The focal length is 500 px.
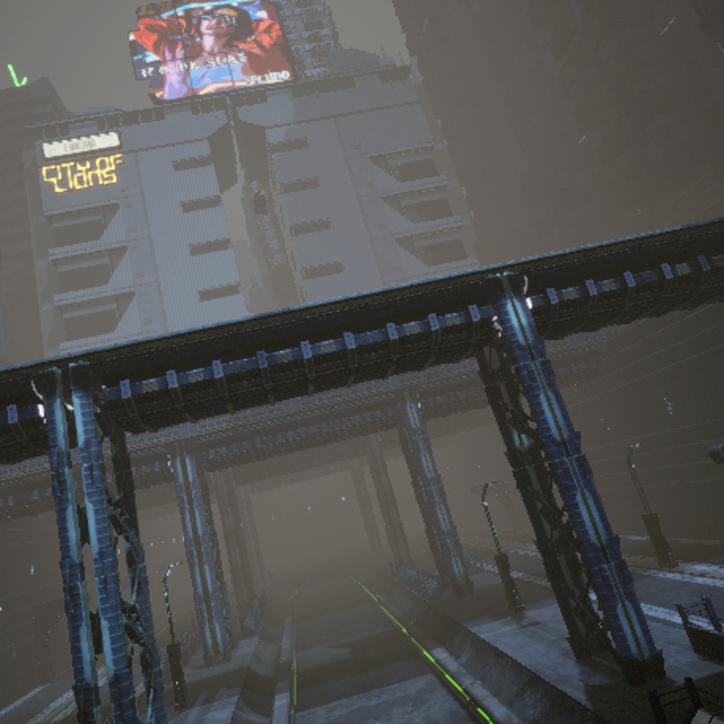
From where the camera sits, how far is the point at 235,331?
49.9 feet

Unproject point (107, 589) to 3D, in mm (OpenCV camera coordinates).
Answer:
(-6632, 5906, 12364)

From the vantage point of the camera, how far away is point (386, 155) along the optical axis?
66522mm

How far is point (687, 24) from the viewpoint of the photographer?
4036 cm

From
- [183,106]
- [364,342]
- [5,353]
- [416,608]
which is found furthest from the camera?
[183,106]

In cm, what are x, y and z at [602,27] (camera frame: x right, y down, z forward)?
(1894, -2673, 4312)

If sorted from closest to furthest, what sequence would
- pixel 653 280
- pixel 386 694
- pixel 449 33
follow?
pixel 653 280 < pixel 386 694 < pixel 449 33

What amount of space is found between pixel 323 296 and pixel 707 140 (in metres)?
36.6

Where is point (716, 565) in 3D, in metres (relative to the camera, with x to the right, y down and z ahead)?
(15.19, 8.84, 22.85)

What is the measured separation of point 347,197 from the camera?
63.6m

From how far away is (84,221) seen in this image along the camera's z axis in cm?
5908

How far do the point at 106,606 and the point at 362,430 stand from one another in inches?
764

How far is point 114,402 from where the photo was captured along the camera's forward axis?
14122mm

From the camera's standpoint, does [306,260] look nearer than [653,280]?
No

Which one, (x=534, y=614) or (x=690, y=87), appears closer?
(x=534, y=614)

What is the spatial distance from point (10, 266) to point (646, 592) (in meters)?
83.3

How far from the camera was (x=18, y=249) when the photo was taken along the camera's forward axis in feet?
234

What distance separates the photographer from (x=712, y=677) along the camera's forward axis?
1325 cm

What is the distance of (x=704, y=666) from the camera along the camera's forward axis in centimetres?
1391

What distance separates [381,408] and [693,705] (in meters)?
21.2

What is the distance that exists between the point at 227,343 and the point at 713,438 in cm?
2479

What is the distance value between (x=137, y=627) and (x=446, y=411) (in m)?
21.7

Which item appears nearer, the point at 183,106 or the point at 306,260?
the point at 306,260
